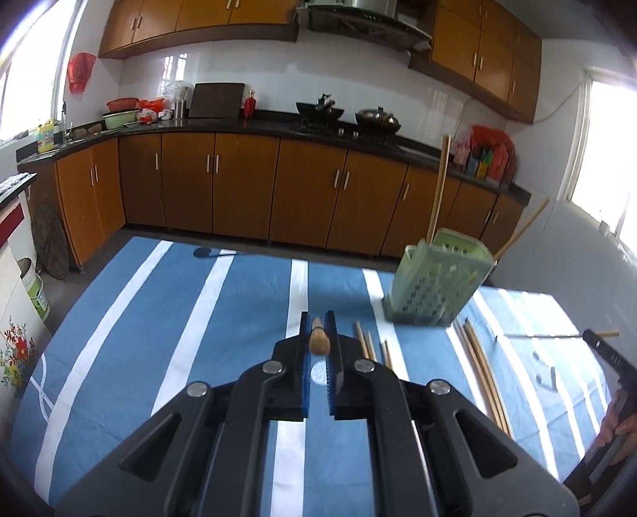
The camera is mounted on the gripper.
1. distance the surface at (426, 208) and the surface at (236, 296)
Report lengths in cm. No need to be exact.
145 centimeters
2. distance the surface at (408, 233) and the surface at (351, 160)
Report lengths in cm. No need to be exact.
64 centimeters
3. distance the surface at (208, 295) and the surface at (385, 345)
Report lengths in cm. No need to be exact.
26 centimeters
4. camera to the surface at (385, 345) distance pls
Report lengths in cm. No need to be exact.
31 centimeters
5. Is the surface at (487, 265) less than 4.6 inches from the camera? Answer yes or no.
no
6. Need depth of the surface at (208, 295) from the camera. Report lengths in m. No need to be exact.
0.33 meters
